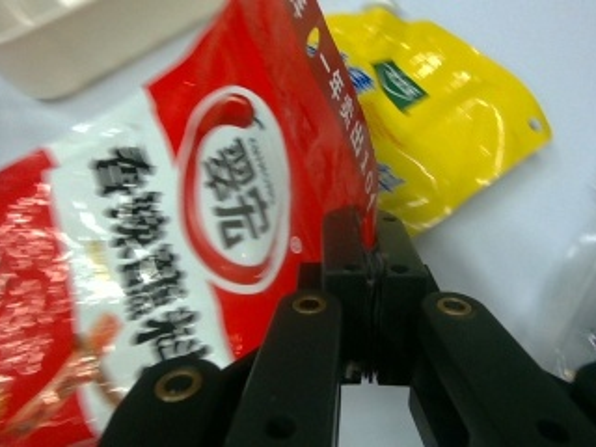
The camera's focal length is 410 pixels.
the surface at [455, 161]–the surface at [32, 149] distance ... 0.231 m
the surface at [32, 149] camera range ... 0.236 m
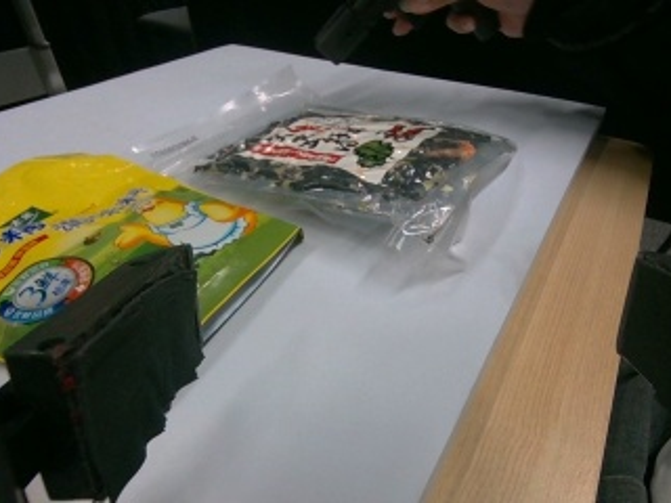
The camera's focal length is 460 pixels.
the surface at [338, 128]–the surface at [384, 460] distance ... 0.234 m
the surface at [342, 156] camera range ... 0.297 m
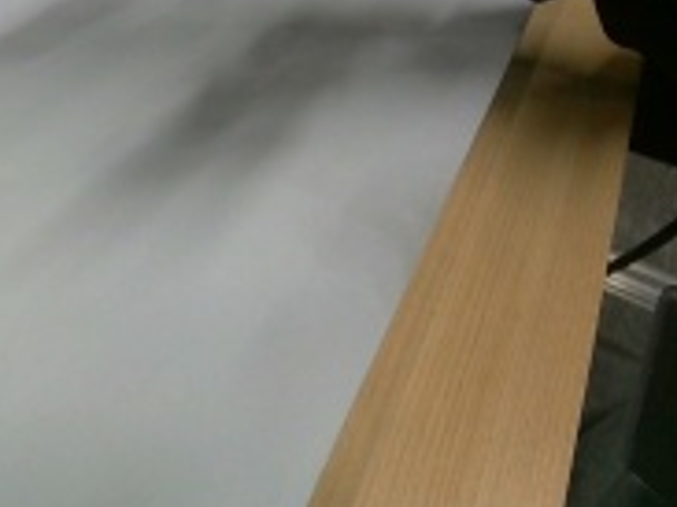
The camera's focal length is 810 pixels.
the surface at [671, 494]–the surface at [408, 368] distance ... 0.149 m
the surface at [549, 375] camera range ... 0.253 m
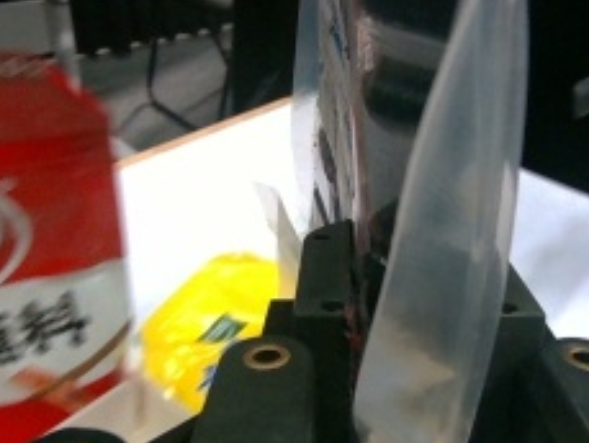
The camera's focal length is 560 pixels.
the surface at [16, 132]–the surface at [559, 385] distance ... 0.204 m
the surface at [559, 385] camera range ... 0.064 m
